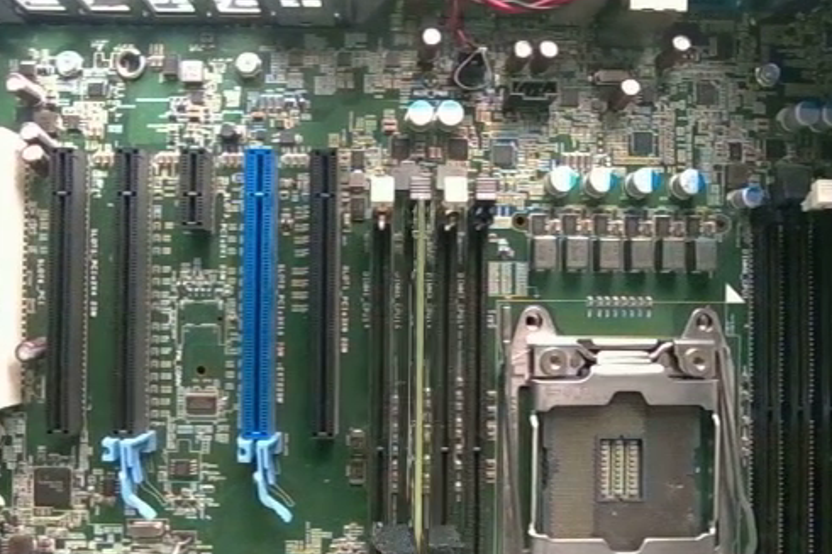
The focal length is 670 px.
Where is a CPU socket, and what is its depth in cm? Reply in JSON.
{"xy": [621, 465], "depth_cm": 21.6}
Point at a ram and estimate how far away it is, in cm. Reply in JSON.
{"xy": [421, 368], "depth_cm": 21.4}
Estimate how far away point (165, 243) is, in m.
0.218
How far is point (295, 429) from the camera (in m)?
0.216
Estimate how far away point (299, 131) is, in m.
0.219
